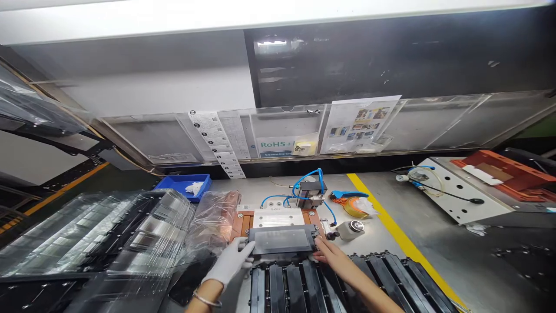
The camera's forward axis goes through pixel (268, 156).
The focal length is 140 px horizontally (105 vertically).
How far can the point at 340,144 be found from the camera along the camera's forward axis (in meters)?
0.572

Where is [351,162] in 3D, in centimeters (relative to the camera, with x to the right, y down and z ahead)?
(95.2, 8.6, 158.0)

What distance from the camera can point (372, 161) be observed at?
62.28 inches

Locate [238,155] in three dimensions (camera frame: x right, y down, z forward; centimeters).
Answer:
(-13.6, -1.2, 63.1)

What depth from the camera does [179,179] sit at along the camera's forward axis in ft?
2.627

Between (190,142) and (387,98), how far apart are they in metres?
0.727

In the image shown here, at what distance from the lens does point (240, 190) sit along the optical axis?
0.717 metres

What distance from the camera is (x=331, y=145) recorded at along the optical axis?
22.84 inches

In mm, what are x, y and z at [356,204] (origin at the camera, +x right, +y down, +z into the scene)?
(361, 255, 561)

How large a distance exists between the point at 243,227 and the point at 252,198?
0.206m

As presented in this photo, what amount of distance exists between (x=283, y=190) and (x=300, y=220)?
26.7 cm

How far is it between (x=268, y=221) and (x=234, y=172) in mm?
373

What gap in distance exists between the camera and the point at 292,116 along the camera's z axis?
18.43 inches

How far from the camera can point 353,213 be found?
0.560 meters

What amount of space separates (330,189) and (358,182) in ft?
0.587

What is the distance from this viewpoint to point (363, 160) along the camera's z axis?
1594mm

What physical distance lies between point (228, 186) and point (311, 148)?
0.512 meters

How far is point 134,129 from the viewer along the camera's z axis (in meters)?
0.518
